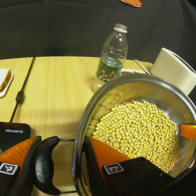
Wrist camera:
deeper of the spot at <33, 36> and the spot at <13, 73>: the spot at <33, 36>
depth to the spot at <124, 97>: 8.5 in
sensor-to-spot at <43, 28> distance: 13.3 in
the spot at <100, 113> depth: 7.6 in
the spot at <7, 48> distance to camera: 13.3 in
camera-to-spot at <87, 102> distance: 12.0 in
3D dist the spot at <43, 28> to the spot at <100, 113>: 17.1 in
